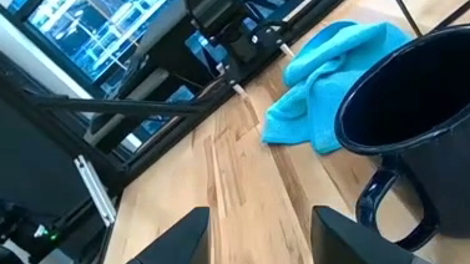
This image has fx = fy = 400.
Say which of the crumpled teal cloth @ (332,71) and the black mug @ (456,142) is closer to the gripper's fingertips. the black mug
